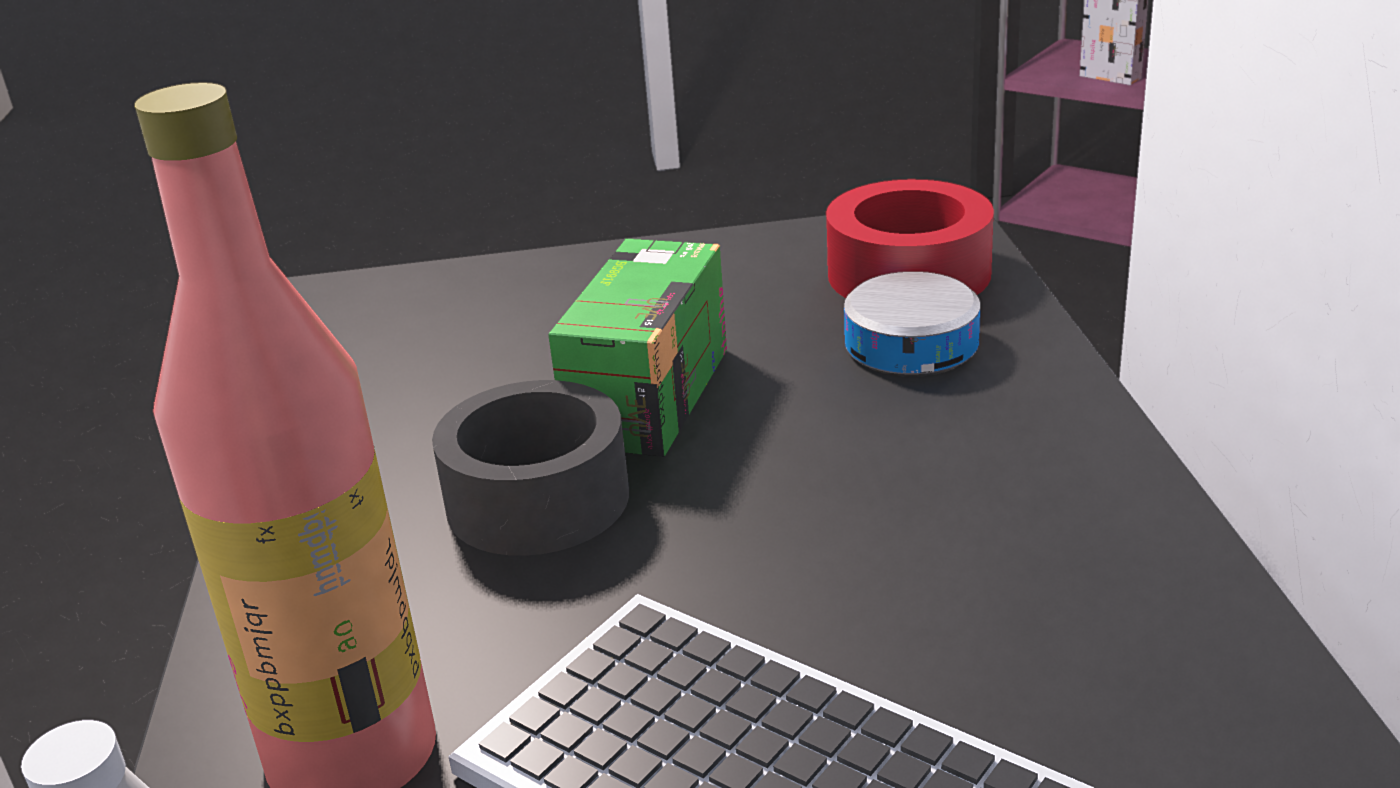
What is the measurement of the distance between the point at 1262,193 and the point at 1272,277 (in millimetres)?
55

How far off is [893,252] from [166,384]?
1.766 feet

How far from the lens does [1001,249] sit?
1.036 m

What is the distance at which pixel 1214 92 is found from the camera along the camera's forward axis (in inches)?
38.94

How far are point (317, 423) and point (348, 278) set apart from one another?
0.569 m

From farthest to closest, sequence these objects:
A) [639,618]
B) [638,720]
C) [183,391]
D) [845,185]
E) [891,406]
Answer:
[845,185]
[891,406]
[639,618]
[638,720]
[183,391]

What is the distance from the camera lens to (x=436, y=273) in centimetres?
106.8

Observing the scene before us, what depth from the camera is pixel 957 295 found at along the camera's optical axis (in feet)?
2.957

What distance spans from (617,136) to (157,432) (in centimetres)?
129.6

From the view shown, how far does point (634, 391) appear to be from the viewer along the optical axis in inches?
31.87

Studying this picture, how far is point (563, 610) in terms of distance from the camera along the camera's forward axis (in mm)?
713

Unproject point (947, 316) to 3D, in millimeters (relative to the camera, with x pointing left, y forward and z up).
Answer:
(-152, 878, 48)

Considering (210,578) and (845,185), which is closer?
(210,578)

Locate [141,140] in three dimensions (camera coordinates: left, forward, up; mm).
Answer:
(1278, 3272, 580)

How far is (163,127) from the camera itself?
478mm

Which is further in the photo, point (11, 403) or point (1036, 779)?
point (11, 403)

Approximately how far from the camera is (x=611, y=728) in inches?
24.18
